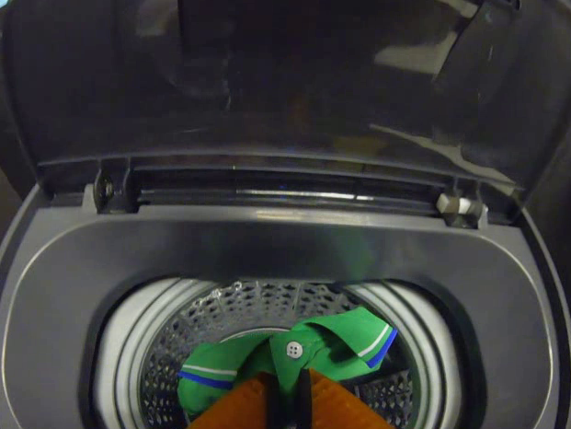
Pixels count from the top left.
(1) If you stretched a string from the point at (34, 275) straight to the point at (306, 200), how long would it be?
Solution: About 176 mm, straight-line.
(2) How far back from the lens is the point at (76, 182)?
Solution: Roughly 171 mm from the viewpoint.
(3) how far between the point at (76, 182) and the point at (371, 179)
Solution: I get 198 mm.
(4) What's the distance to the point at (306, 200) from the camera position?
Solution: About 181 mm from the camera.
